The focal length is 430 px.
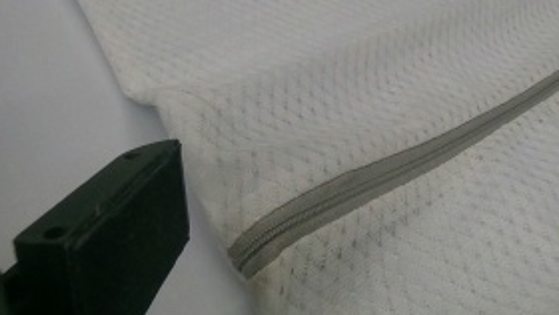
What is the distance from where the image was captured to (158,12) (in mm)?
236

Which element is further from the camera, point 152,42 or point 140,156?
point 152,42

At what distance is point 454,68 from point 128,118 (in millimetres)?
156

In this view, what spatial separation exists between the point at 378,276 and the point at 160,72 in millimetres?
133

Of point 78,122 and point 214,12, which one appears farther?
point 214,12

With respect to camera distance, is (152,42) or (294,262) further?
(152,42)

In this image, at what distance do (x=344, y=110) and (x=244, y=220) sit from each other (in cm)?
6.9

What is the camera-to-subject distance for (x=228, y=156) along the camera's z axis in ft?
0.566

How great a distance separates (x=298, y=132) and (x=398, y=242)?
6.1cm

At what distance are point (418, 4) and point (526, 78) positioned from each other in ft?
0.262

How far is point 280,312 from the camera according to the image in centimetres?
13.8

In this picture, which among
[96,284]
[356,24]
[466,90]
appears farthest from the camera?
[356,24]

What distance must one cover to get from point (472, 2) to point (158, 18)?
0.606 ft

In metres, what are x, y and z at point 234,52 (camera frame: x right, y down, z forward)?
(-0.022, -0.052, 0.217)

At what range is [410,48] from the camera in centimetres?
22.0

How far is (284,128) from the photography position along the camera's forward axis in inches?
7.24

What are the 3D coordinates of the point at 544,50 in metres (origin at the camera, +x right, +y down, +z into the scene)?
(0.146, -0.059, 0.220)

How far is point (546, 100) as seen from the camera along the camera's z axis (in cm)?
19.6

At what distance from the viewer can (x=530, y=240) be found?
6.01 inches

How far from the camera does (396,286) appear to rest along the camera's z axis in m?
0.143

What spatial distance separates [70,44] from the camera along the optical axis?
0.714 feet

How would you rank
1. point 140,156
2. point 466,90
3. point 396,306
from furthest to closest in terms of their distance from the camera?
point 466,90, point 396,306, point 140,156

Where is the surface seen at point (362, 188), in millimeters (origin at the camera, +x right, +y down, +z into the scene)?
(32, 12, 165)
